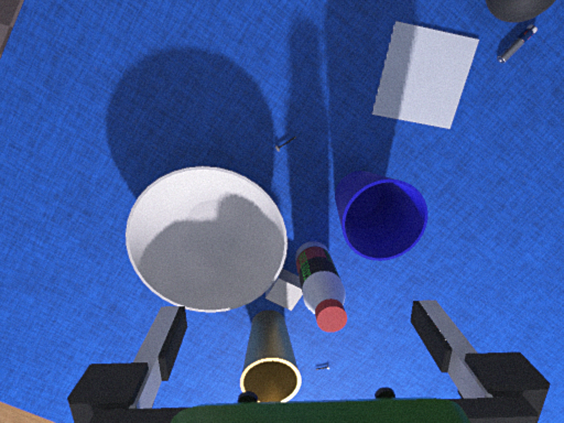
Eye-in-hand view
Relative to the camera, the tile near 423,75 sits at a depth of 38 centimetres.
In the depth comparison of the bottle near 321,285 and the block near 284,290, the closer one is the bottle.
The bowl near 206,239 is at a depth of 43 centimetres.
The camera sees the cup near 380,215 at a depth of 41 centimetres.
The battery near 517,43 has a depth from the camera of 37 centimetres.
The camera is separated from point 529,310 by 50 centimetres.
Point 7,97 sits 37 centimetres from the camera.
